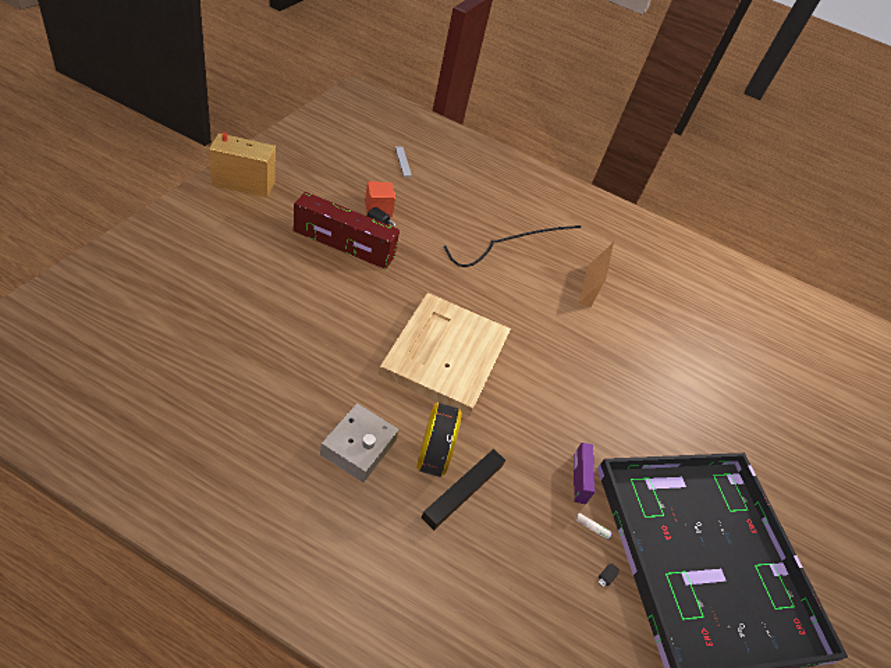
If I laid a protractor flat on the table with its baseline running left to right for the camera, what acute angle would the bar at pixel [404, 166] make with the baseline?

77°.

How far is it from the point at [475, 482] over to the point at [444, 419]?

0.094m.

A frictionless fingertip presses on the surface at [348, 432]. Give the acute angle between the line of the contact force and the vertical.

1°.

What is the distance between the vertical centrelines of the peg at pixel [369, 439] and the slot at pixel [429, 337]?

0.202m.

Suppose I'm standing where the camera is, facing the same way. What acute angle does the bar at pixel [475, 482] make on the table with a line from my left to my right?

47°.

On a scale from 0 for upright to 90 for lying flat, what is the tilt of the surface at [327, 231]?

0°.

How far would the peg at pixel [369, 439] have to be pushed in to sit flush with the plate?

0.011m.

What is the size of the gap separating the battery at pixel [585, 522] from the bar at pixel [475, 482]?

0.108m.

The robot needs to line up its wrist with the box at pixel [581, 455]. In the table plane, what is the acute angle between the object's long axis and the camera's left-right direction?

83°.

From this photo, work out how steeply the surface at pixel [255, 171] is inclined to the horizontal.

90°.

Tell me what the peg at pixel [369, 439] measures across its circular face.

0.015m.

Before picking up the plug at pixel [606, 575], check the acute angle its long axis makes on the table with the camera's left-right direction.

46°.

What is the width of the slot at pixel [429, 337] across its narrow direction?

0.028m.

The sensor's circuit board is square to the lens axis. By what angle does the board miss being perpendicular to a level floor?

47°.

